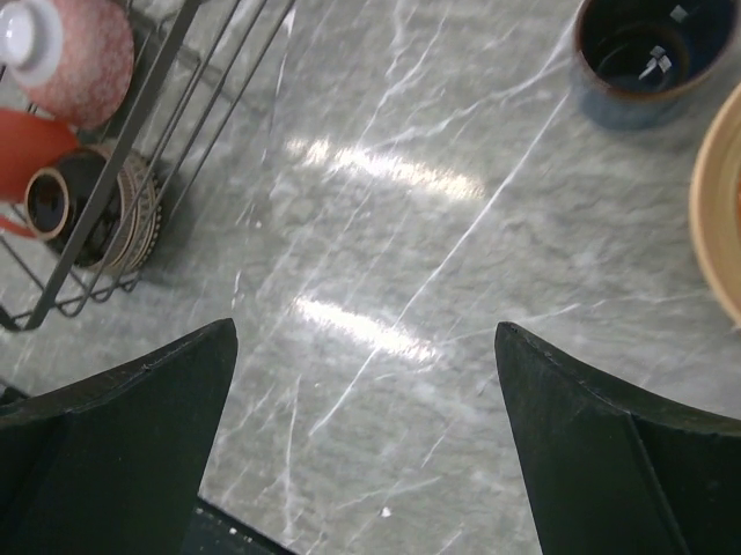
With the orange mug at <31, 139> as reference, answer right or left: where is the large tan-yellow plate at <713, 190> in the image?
right
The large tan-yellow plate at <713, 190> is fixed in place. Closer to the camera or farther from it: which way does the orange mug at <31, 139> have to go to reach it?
closer
